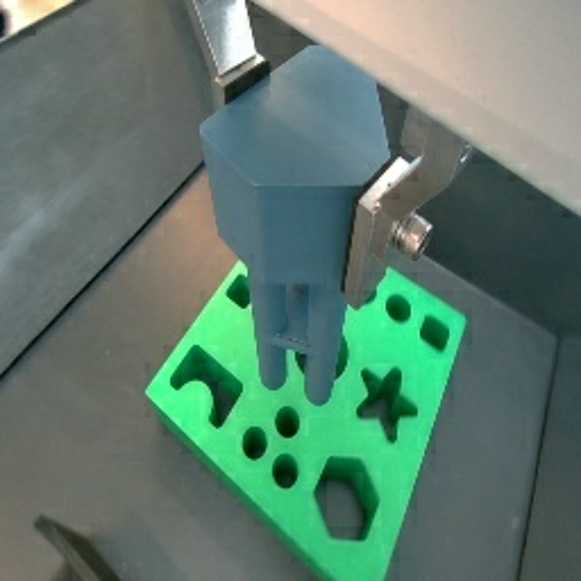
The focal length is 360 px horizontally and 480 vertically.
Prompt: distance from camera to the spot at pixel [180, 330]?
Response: Close to 40.8 cm.

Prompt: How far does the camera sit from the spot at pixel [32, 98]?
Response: I'd estimate 40.7 cm.

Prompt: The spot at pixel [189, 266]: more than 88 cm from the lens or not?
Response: nope

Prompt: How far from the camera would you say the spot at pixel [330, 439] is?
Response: Approximately 30.7 cm.

